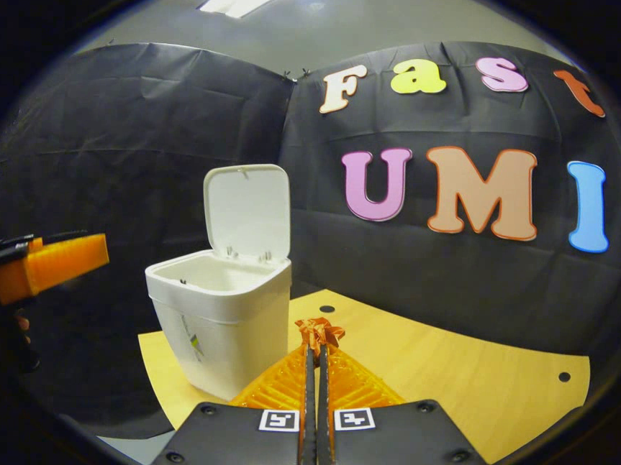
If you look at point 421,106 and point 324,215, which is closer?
point 421,106

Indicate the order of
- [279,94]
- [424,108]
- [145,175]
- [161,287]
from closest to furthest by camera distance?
[161,287], [424,108], [145,175], [279,94]

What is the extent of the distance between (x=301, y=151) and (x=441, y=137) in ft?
2.319

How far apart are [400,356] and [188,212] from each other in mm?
1092

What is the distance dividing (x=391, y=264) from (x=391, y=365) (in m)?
0.446

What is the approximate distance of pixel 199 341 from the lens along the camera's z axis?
0.251m

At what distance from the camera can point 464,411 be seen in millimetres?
234

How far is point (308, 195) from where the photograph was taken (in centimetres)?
110.8

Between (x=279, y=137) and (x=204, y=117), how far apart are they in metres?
0.465

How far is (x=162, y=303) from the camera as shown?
0.258 meters

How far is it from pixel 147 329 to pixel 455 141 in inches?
61.49

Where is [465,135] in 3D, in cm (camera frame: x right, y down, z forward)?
(50.6, -39.0, 60.5)

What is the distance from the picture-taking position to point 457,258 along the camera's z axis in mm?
638

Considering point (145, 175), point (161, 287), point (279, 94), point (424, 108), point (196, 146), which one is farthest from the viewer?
point (279, 94)

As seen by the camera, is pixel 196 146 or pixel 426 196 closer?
pixel 426 196

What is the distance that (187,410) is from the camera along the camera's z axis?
246 millimetres

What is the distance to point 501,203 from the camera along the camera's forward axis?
21.01 inches

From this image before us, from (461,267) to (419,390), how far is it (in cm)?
45.6

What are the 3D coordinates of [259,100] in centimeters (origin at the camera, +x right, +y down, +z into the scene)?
(-29.0, -88.5, 115.7)

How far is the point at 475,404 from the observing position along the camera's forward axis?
242 mm

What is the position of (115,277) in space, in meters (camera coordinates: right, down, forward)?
(-0.864, 0.181, 0.761)

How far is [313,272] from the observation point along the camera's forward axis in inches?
41.20

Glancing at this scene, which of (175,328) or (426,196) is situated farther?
(426,196)
